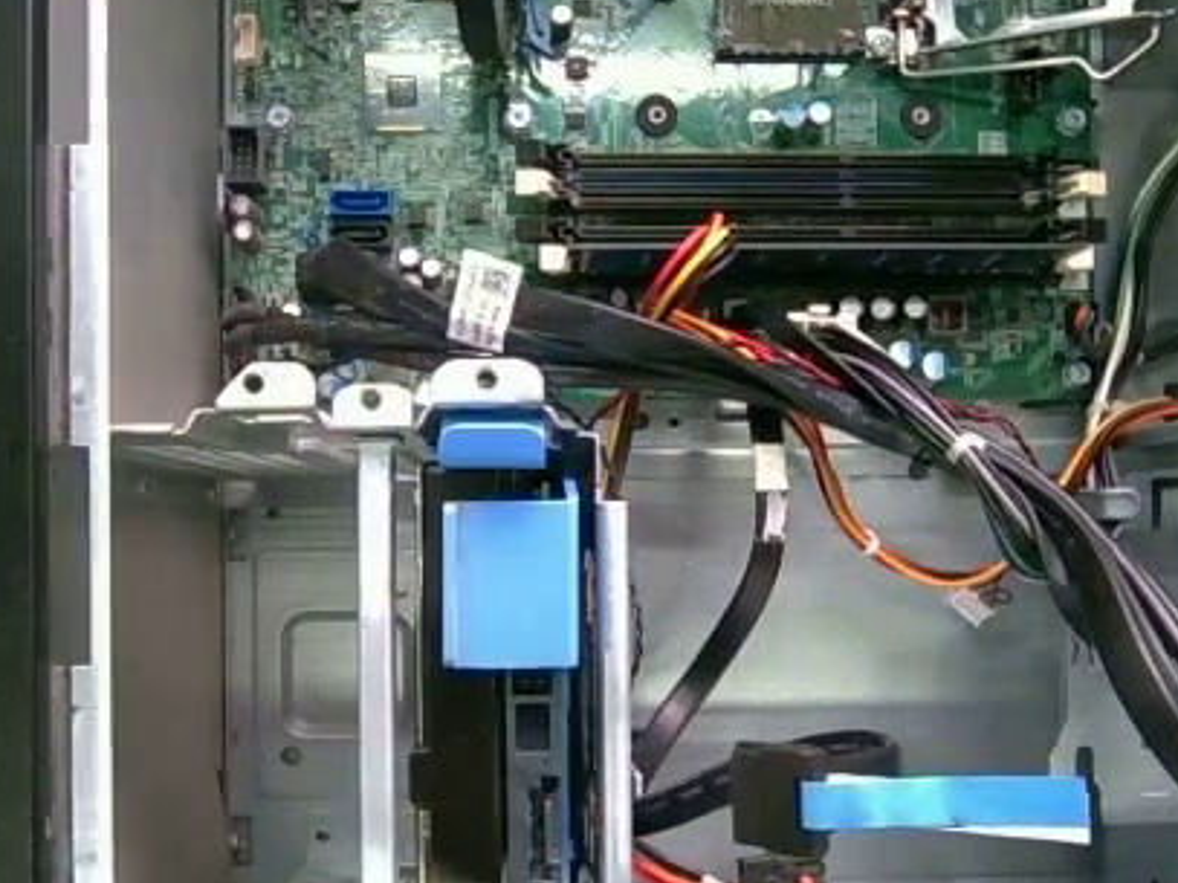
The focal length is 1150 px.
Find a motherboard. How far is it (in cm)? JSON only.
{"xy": [539, 44], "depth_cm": 30.9}
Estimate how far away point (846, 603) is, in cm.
33.9
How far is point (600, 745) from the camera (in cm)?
19.0
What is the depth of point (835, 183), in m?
0.315
